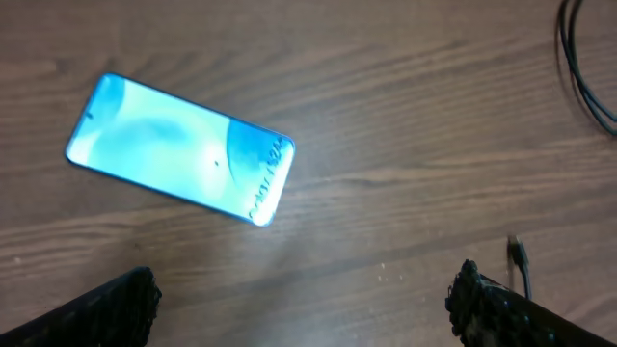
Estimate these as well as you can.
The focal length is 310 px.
Input: Kindly provide the distance between the spot at pixel (x=185, y=315) and the phone @ (x=180, y=164).
Output: 11.4 cm
Input: Measure the spot at pixel (x=518, y=60) to the spot at pixel (x=229, y=131), straight line.
Output: 31.6 cm
Input: From the camera, how far is the phone @ (x=180, y=164)?
Output: 23.9 cm
Input: I'd like the distance from the camera to the spot at pixel (x=389, y=216).
Output: 28.0 cm
Input: Looking at this photo, what's the depth of the spot at pixel (x=185, y=315)?
Output: 23.4 cm
Input: How far is the spot at pixel (x=363, y=299) from me, looking through this camera?
Output: 26.5 cm
Input: what depth is the spot at pixel (x=160, y=231) at
Output: 23.8 cm
